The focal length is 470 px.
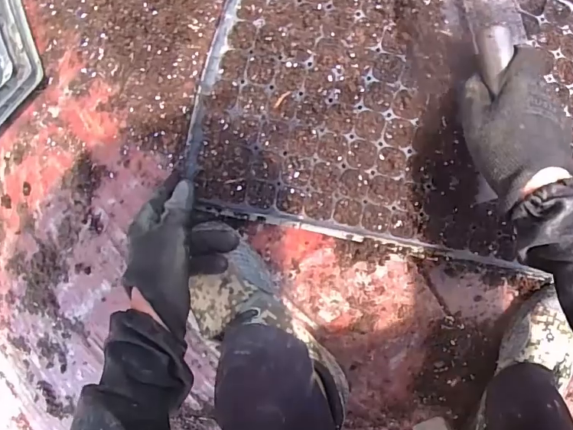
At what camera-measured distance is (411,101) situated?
1.249ft

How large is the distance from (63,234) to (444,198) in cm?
40.1

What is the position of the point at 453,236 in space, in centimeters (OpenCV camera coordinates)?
(14.9, 1.9, 40.2)

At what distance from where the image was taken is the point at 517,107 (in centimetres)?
28.7

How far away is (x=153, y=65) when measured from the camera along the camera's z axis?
1.394 ft

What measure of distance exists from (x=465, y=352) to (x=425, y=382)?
5.7cm

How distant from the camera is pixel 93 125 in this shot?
454 millimetres

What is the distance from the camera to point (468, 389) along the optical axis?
47.3 centimetres

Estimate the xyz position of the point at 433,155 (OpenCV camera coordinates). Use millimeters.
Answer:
(121, -52, 384)

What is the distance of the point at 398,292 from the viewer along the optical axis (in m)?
0.461

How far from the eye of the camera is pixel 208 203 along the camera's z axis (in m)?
0.416

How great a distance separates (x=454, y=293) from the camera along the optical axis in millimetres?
456

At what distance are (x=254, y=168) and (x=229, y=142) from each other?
32 mm

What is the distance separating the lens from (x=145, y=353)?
13.29 inches

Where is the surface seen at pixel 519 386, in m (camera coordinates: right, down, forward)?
(0.194, 0.147, 0.346)
